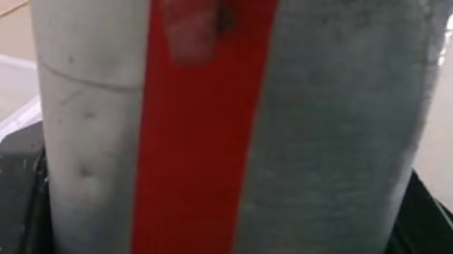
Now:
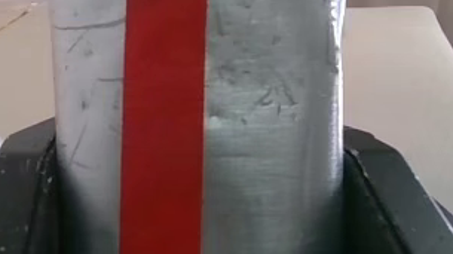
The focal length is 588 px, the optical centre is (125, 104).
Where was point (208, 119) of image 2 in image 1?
moved
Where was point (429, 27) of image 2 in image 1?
out of view
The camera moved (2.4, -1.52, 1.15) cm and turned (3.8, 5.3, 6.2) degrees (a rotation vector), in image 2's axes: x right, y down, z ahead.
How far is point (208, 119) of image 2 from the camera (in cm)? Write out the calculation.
Same point in image 1: it moved, so can't triangulate
Estimated depth ≈ 6.4 cm
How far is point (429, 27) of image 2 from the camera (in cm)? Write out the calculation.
Same point in image 1: out of view, so can't triangulate
Estimated depth ≈ 51.0 cm
